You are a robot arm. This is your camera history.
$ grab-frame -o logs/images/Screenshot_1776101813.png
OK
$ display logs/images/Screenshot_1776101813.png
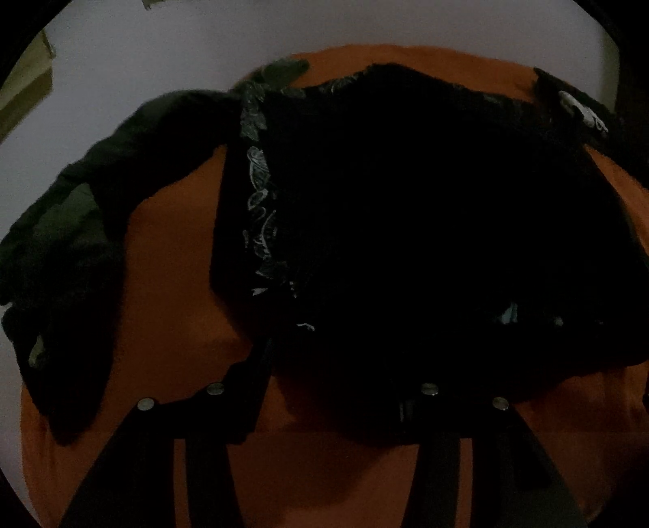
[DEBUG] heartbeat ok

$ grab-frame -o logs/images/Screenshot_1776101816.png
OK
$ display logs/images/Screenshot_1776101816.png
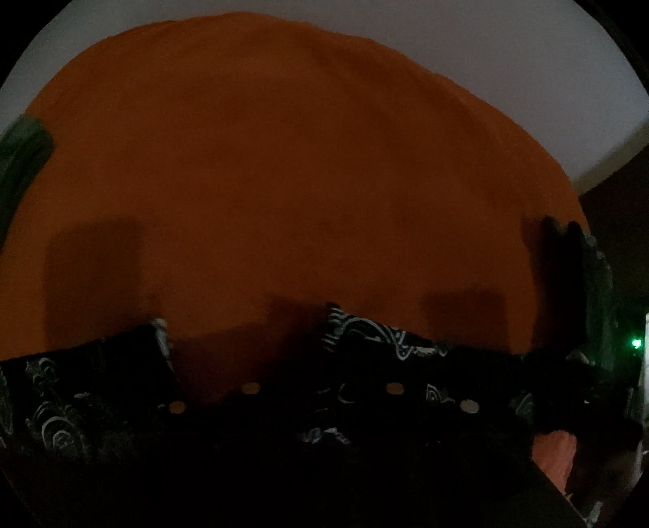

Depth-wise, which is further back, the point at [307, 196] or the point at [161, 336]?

point at [307, 196]

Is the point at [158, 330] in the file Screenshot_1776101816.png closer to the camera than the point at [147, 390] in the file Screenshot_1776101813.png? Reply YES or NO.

YES

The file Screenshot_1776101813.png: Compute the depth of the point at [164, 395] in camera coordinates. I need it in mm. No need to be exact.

137

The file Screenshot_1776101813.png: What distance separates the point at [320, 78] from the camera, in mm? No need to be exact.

416

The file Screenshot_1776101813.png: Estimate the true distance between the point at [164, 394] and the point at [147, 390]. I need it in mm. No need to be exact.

21

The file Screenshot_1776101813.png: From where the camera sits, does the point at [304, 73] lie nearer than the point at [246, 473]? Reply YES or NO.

NO

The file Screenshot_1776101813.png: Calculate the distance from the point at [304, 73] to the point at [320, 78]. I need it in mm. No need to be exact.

93

